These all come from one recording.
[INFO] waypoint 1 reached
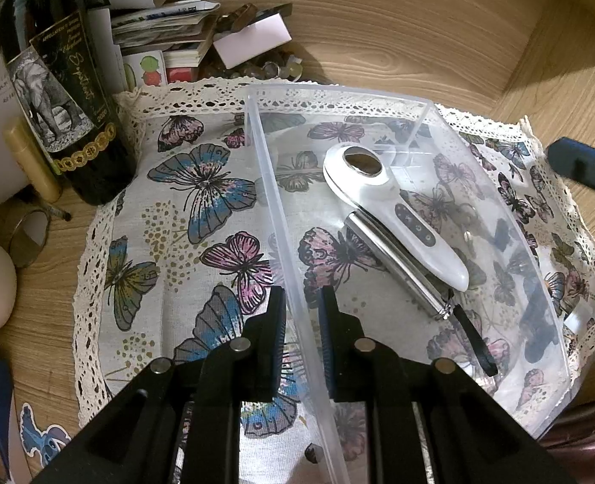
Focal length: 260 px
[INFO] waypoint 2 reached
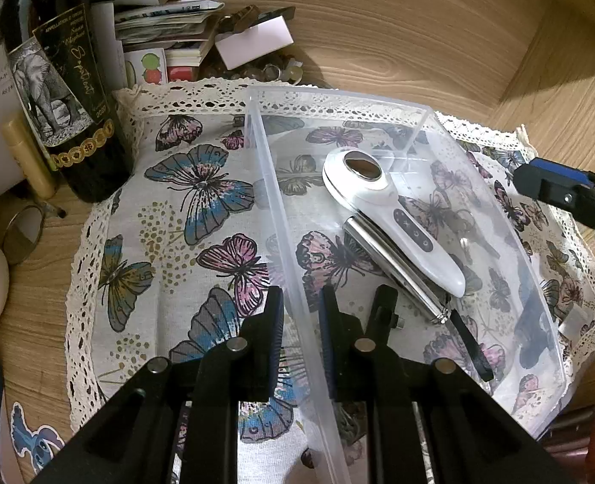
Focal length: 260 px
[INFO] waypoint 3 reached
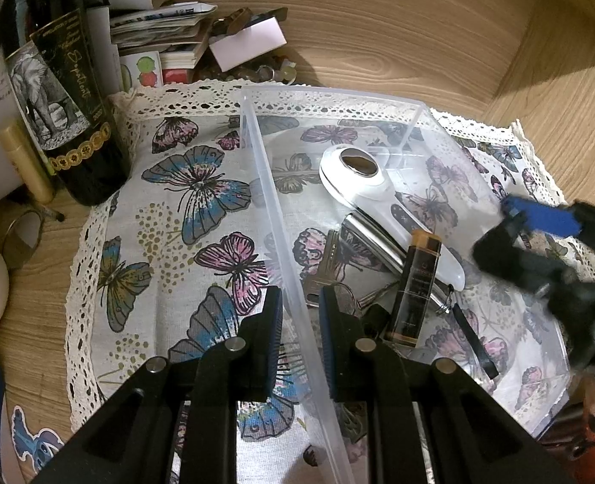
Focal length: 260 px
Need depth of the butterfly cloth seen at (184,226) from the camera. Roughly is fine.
175 mm
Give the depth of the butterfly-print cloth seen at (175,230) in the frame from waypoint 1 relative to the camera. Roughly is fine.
175 mm
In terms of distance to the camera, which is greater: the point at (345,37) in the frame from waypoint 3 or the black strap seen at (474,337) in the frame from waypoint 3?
The point at (345,37) in the frame from waypoint 3
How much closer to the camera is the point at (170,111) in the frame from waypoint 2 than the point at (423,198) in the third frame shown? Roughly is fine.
32 mm
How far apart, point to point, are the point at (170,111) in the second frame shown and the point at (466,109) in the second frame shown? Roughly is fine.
480 mm
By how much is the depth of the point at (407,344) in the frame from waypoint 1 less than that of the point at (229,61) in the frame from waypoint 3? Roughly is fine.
47 mm
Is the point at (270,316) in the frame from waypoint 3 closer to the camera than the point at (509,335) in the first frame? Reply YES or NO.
YES
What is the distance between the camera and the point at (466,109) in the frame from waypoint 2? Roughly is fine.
367 mm
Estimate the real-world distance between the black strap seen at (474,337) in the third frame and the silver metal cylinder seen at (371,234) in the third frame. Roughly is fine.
119 mm
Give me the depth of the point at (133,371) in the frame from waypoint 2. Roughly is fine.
119 mm
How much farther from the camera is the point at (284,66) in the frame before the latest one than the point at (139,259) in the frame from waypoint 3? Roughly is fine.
79 mm
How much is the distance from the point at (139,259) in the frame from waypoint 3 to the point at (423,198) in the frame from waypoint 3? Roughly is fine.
249 mm
